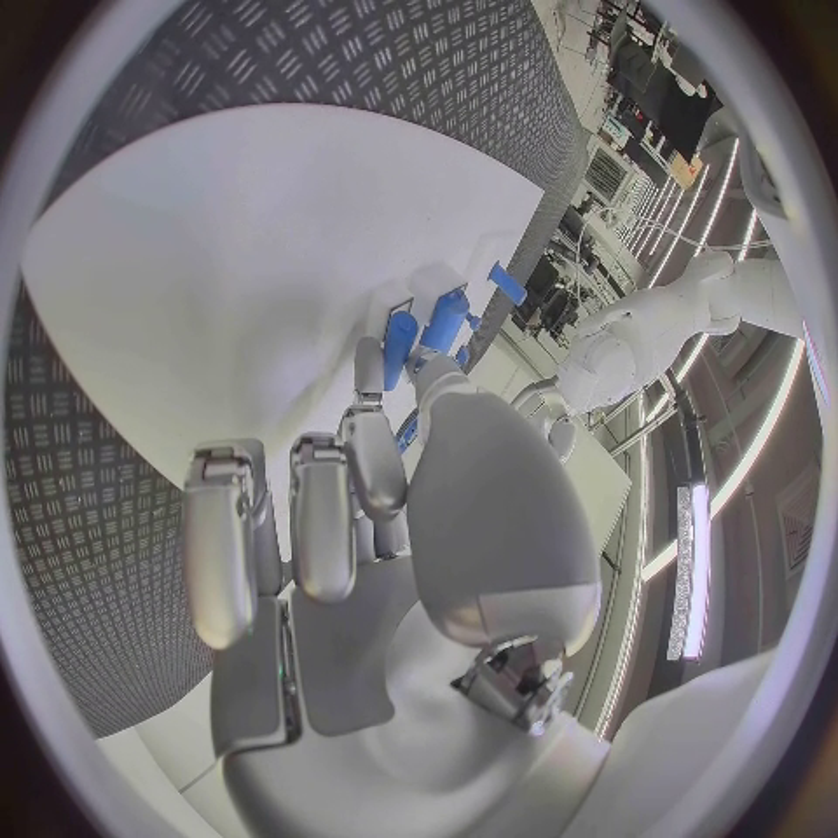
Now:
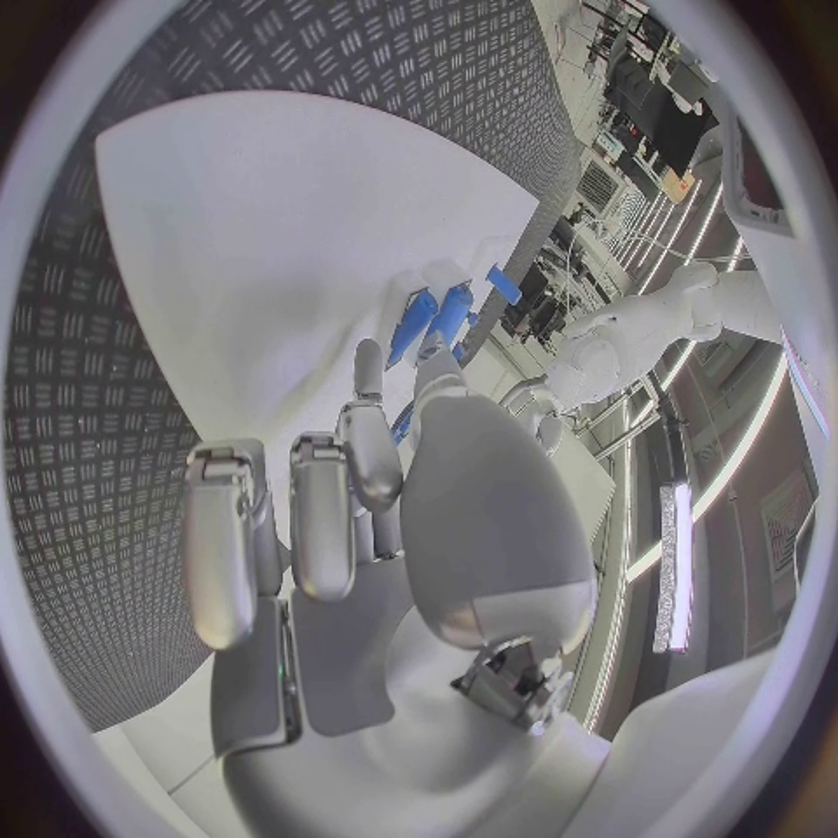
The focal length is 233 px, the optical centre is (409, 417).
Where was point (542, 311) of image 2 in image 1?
[553, 305]
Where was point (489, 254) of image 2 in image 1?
[490, 253]
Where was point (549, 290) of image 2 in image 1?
[559, 283]
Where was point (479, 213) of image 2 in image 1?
[473, 210]
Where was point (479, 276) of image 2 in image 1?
[478, 278]
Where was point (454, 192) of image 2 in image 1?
[440, 189]
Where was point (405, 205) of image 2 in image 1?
[378, 211]
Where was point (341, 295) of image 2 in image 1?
[311, 322]
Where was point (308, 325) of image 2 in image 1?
[276, 359]
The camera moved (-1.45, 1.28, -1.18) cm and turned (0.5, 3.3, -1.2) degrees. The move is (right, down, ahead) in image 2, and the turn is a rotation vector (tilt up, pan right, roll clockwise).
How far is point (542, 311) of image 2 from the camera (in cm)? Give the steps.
Same point in image 1: (553, 305)
Lens distortion: too large to triangulate
Depth ~ 169.1 cm
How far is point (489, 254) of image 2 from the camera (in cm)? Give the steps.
Same point in image 1: (490, 253)
Lens distortion: too large to triangulate
Depth ~ 21.7 cm
